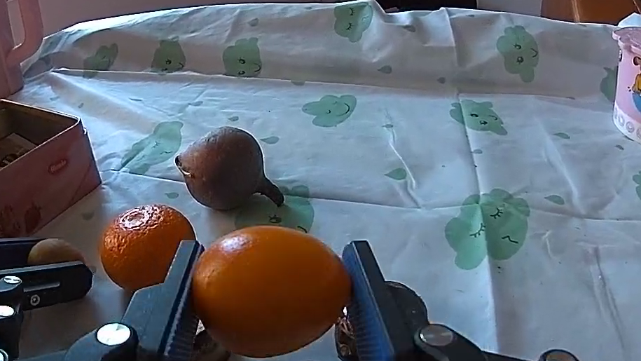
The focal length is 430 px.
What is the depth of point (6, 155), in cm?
32.8
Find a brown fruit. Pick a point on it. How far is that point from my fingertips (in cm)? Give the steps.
Where the fingertips would meet: at (274, 259), depth ≈ 12.9 cm
Brown fruit: at (224, 165), depth ≈ 22.9 cm
Ahead = object depth − fingertip depth = 22.9 − 12.9 = 10.0 cm
Right of the fingertips ≈ -2.6 cm
Down from the fingertips ≈ -2.3 cm
Total distance = √(ahead² + right² + down²) = √(10.0² + (-2.6)² + (-2.3)²) = 10.6 cm
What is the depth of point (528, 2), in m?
1.98
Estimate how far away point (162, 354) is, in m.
0.07
